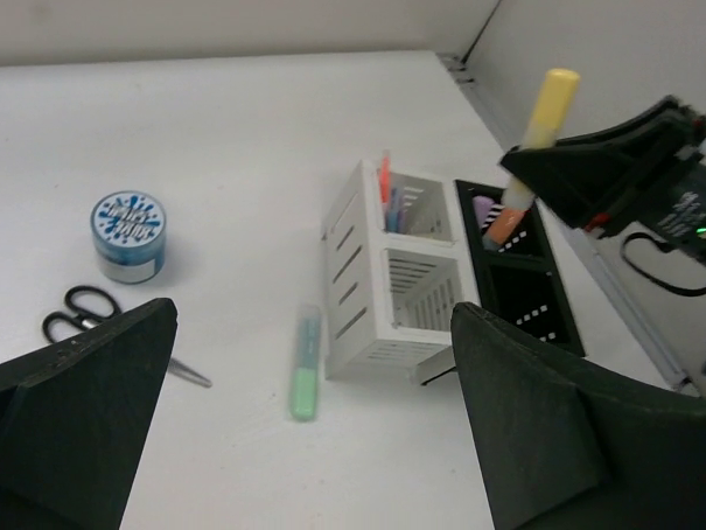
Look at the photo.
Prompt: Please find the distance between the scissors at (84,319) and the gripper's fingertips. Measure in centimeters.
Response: Approx. 34.8 centimetres

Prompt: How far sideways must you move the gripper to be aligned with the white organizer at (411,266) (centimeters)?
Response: Right: 8.4 centimetres

